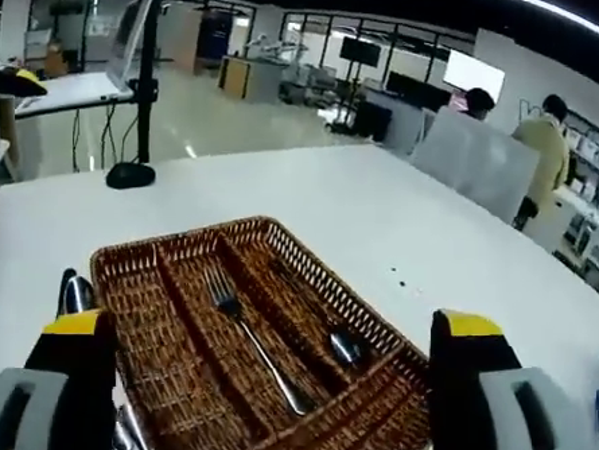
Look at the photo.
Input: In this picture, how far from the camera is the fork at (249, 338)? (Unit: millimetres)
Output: 282 millimetres
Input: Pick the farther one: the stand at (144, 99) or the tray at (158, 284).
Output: the stand
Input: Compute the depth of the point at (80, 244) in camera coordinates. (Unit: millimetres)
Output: 316 millimetres
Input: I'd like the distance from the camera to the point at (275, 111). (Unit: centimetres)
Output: 470.4 centimetres
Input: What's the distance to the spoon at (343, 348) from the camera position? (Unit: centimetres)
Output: 29.1 centimetres
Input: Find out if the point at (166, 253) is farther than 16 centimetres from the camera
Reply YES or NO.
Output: YES
